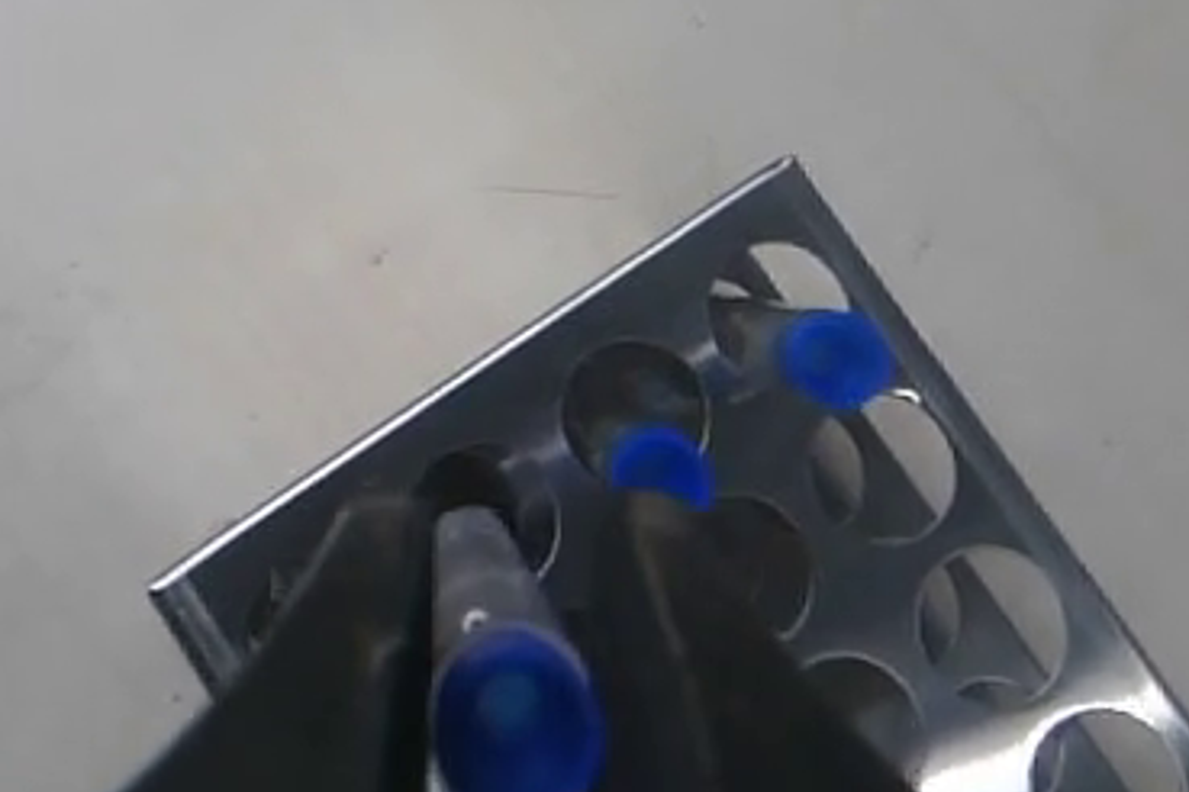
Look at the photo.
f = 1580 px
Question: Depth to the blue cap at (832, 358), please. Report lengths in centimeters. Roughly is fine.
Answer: I'd estimate 19 centimeters.

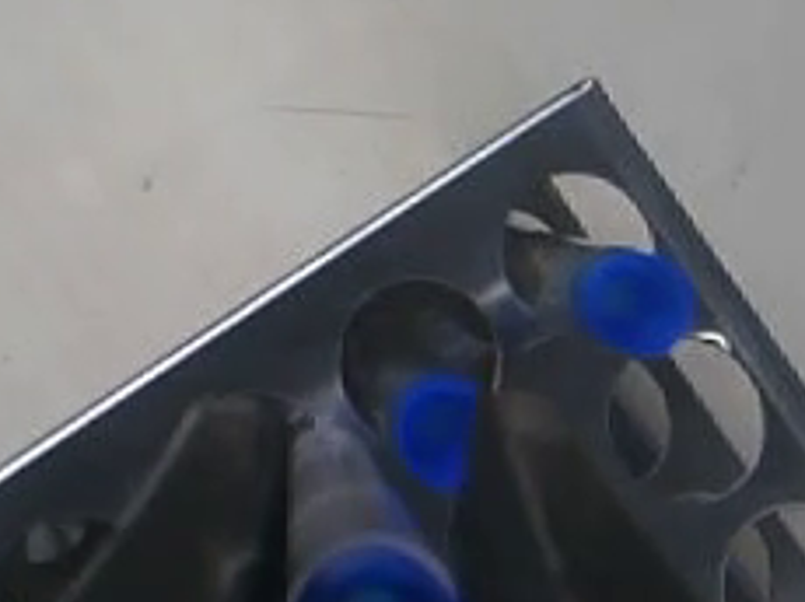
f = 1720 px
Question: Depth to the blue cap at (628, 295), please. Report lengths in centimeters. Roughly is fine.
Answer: I'd estimate 19 centimeters.

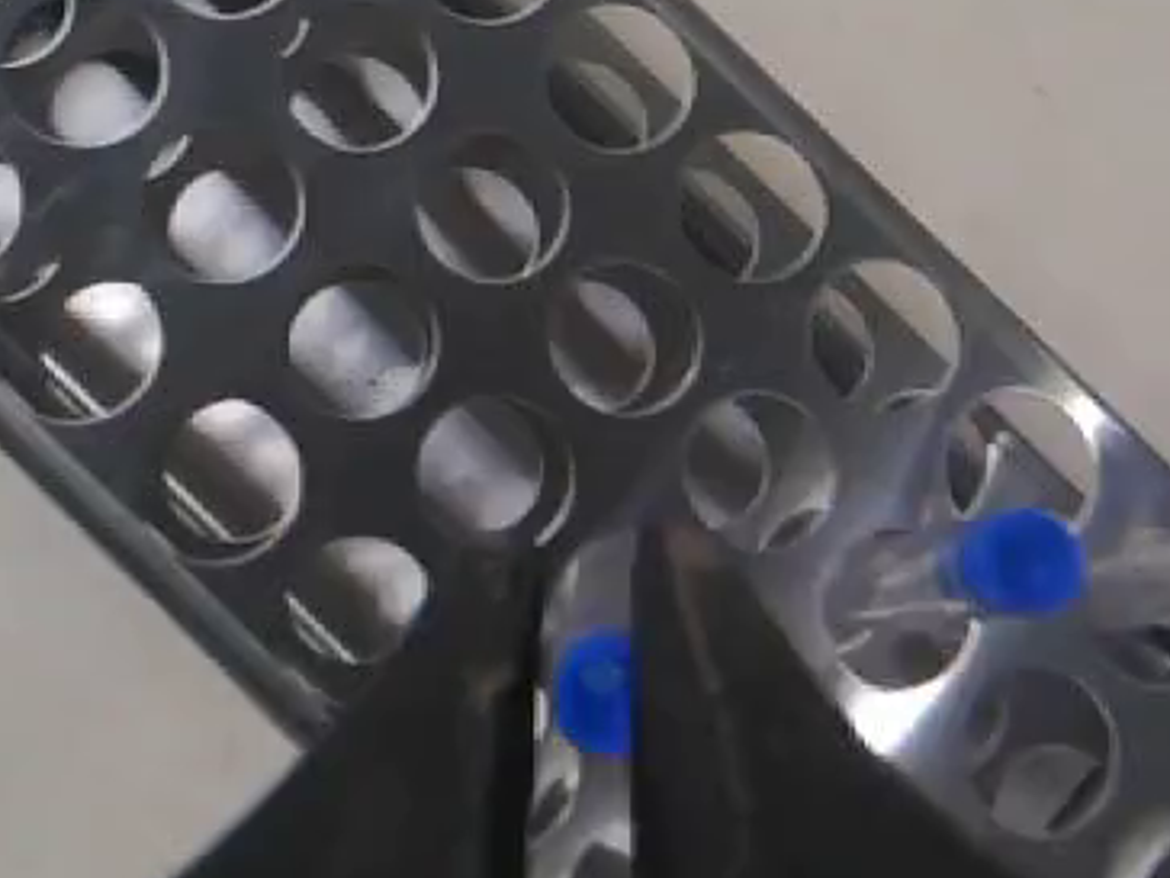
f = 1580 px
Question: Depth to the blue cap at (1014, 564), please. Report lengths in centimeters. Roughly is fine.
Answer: I'd estimate 18 centimeters.

